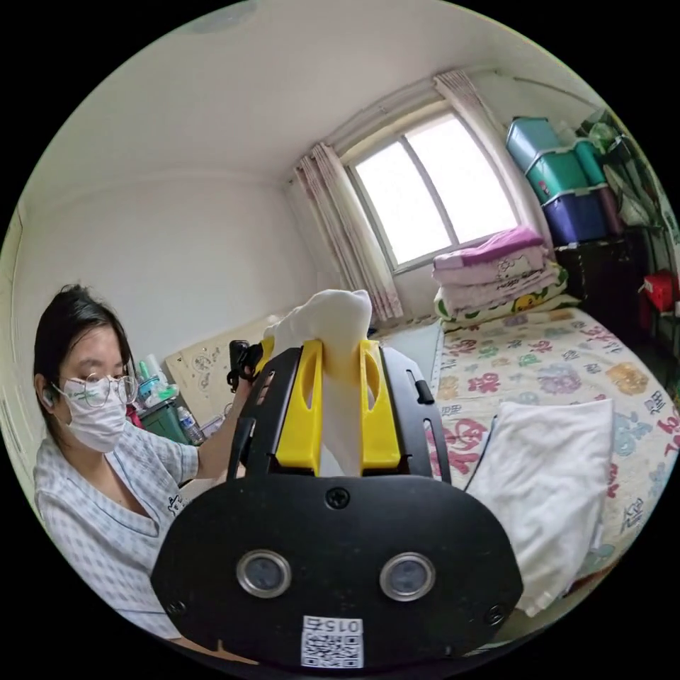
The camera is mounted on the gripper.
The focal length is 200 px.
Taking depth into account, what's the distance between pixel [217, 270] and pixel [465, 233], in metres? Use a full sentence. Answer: From pixel [217, 270] to pixel [465, 233] it is 3.68 meters.
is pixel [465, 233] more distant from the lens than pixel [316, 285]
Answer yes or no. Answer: No.
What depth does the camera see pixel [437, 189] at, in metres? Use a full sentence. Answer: Judging by eye, pixel [437, 189] is 2.29 meters from the camera.
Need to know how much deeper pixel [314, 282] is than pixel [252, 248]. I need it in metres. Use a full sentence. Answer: From the viewpoint, pixel [314, 282] is farther than pixel [252, 248] by approximately 0.82 meters.
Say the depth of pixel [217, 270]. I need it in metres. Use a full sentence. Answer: The depth of pixel [217, 270] is 2.46 meters.
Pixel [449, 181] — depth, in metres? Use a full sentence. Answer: Pixel [449, 181] has a depth from the camera of 2.12 meters.
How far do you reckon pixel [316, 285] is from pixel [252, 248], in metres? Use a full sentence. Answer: The segment joining pixel [316, 285] and pixel [252, 248] has a length of 1.37 meters.
